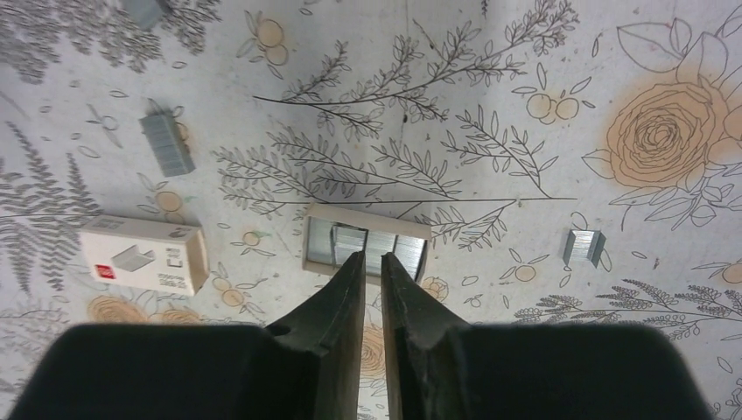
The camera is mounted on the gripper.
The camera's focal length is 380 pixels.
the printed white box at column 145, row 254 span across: 3.4 cm
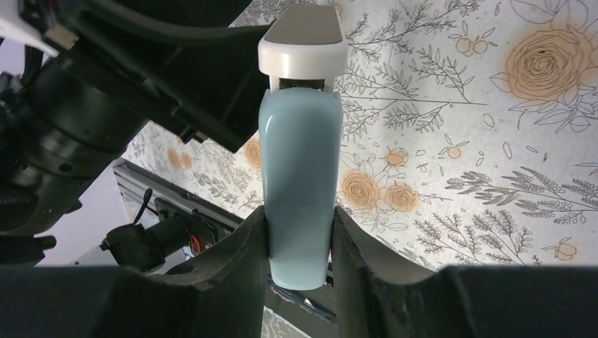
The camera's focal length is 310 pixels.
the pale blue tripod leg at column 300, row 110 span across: 2.8 cm
